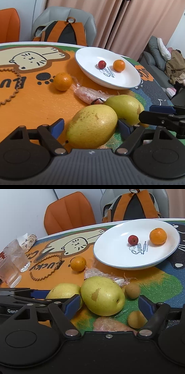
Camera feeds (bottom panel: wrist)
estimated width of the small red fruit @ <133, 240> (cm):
2.6
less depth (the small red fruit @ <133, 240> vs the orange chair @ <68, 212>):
small red fruit
